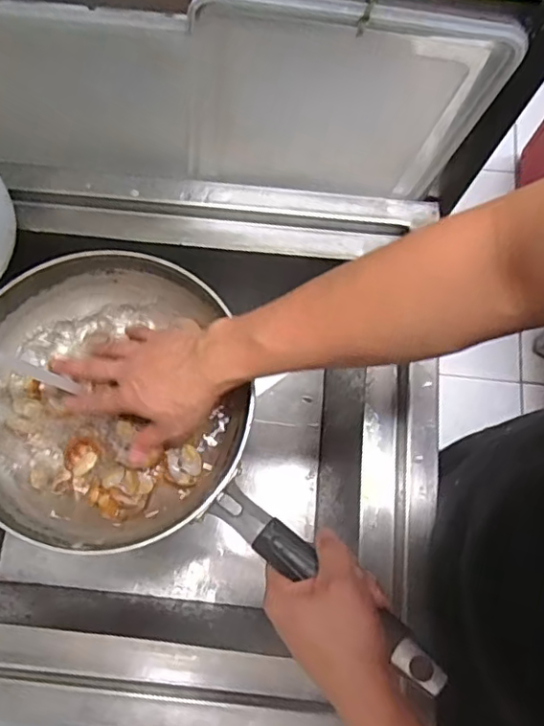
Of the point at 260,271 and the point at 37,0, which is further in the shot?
the point at 260,271

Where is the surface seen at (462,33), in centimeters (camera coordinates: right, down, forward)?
(13.8, -24.2, 43.2)

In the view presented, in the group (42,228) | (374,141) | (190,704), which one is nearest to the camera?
(190,704)

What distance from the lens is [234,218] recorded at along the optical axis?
2.108ft

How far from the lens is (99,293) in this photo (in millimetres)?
590

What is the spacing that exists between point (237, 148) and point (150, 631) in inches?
21.78

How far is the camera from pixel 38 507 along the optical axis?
0.529 metres

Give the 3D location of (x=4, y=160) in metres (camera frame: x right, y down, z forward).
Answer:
(-0.293, -0.221, 0.606)

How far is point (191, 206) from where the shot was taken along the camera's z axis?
0.630 metres

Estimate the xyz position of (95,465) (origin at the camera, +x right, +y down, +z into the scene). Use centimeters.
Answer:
(-17.1, 9.8, 54.0)

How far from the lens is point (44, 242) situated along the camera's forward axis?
0.630 metres

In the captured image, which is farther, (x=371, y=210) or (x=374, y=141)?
(x=371, y=210)

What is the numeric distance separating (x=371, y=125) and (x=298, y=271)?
0.576 feet

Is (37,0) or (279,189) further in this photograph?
(279,189)

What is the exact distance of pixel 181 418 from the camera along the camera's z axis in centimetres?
47.8

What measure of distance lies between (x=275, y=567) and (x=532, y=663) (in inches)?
7.92

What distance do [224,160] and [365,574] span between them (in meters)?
0.431

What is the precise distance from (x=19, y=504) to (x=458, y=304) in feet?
1.378

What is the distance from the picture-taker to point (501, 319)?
0.373m

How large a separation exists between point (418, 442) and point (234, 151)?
35.0 centimetres

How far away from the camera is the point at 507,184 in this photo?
66.65 inches

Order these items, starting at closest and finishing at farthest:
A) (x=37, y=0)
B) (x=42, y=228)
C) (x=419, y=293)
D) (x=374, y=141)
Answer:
1. (x=419, y=293)
2. (x=37, y=0)
3. (x=374, y=141)
4. (x=42, y=228)

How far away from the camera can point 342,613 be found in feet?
1.329
